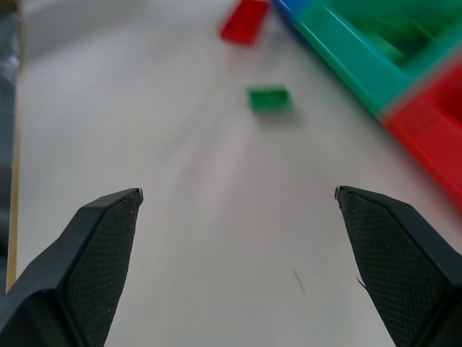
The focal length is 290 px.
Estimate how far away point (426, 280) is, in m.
0.060
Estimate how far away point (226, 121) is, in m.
0.226
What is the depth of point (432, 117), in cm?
16.5
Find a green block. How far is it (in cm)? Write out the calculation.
Pixel: (265, 99)
Endpoints: (249, 100), (289, 99)
Size in pixels = √((289 - 249)² + (100 - 99)²) = 40 px
Real size ≈ 3.1 cm
Distance from the camera = focal length · real size / size in pixels = 290 · 3.1 / 40 = 22.5 cm
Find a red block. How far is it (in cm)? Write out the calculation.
Pixel: (241, 29)
Endpoints: (231, 14), (261, 27)
Size in pixels = √((261 - 231)² + (27 - 14)²) = 33 px
Real size ≈ 3.1 cm
Distance from the camera = focal length · real size / size in pixels = 290 · 3.1 / 33 = 27.2 cm
